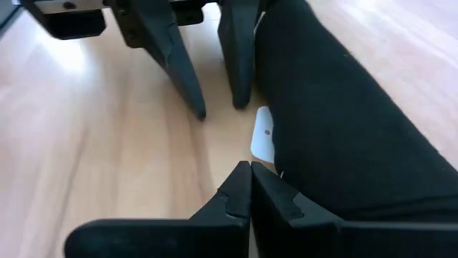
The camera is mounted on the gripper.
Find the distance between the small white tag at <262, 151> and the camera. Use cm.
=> 12.1
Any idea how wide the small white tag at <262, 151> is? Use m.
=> 0.010
